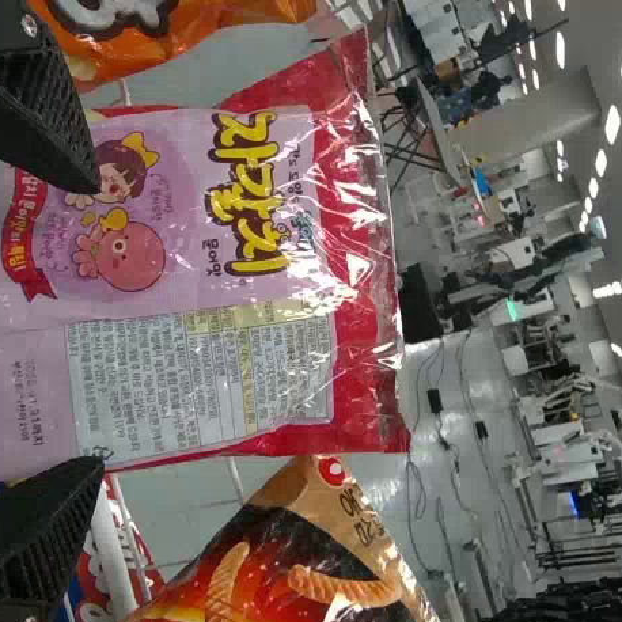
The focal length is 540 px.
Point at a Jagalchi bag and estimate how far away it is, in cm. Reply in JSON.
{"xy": [178, 291], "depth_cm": 21.0}
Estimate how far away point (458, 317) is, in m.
4.53
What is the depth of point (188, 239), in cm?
20.9
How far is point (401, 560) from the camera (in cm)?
24.1
